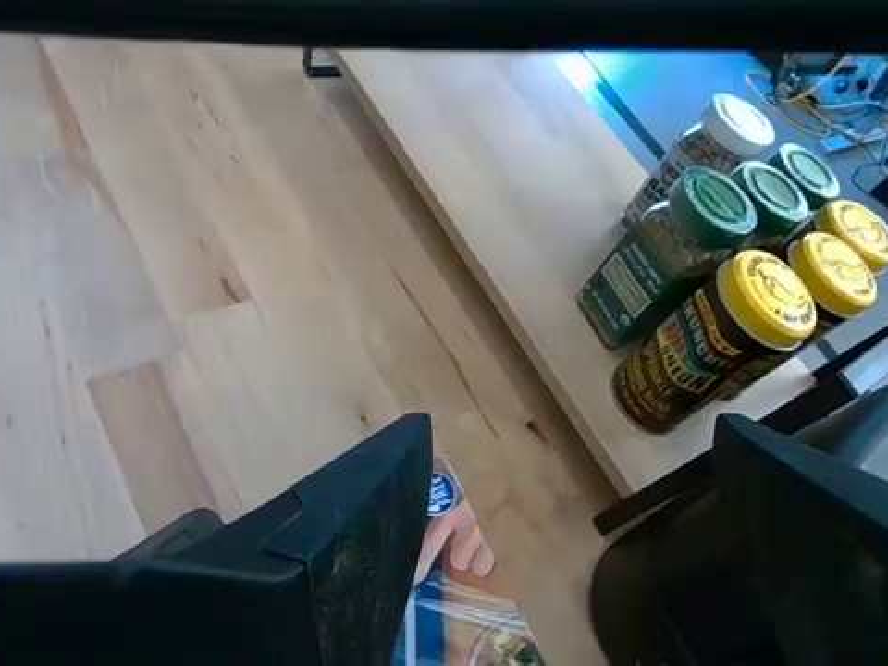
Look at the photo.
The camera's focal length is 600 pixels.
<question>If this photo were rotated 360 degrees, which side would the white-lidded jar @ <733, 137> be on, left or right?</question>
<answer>right</answer>
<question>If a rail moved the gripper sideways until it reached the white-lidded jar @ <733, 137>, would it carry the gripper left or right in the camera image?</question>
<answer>right</answer>
